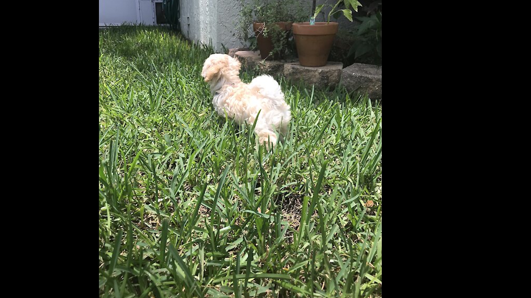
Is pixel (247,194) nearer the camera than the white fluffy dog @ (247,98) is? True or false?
True
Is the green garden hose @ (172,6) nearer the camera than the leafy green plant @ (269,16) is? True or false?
False
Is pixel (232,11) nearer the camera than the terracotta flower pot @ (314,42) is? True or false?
False
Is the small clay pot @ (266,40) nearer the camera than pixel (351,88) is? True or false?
False
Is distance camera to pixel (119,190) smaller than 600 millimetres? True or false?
False
